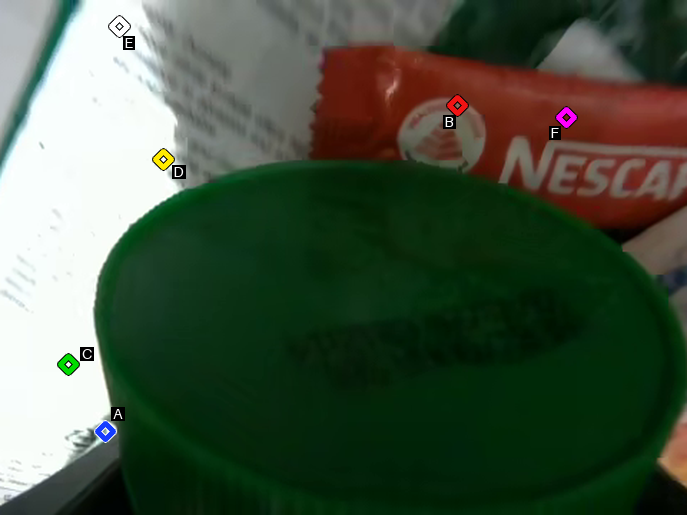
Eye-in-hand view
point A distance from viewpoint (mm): 119
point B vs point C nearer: point B
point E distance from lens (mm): 78
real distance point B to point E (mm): 58
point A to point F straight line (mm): 126
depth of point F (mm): 75
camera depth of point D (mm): 88
